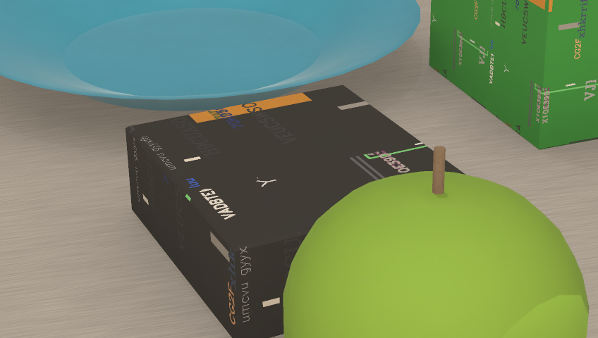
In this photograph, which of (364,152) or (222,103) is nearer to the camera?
(364,152)

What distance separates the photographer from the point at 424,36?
1.785ft

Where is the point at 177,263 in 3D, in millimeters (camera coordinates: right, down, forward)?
(-35, 27, 368)

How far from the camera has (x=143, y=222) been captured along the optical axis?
393 mm

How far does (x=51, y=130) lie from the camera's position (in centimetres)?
46.1

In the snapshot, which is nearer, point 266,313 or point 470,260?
point 470,260

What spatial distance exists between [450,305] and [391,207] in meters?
0.027

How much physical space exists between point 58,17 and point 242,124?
0.183m

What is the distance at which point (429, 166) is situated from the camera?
36.1 centimetres

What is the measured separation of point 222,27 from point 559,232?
28.9cm

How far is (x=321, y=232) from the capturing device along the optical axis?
0.277 m

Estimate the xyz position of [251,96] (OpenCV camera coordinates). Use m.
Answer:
(-0.017, -0.026, 0.468)

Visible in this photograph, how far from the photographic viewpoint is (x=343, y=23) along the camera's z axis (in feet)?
1.750

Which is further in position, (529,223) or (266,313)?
(266,313)

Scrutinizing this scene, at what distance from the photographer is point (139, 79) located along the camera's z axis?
49.3cm

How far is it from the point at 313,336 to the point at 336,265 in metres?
0.016

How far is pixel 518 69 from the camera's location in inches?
17.42
